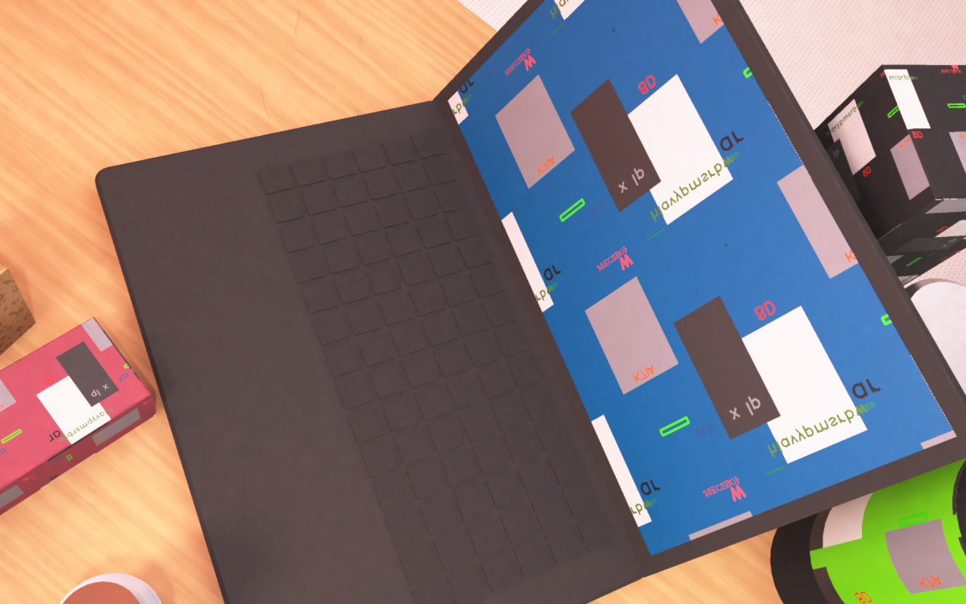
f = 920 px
| distance camera to the laptop at (527, 322) | 53 cm |
| nearest pick (the surface at (517, 256), the surface at (32, 363)) | the surface at (32, 363) |
| camera-to-surface at (395, 219) distance | 53 cm |
| the surface at (829, 20) to the surface at (395, 219) straight line | 182 cm |
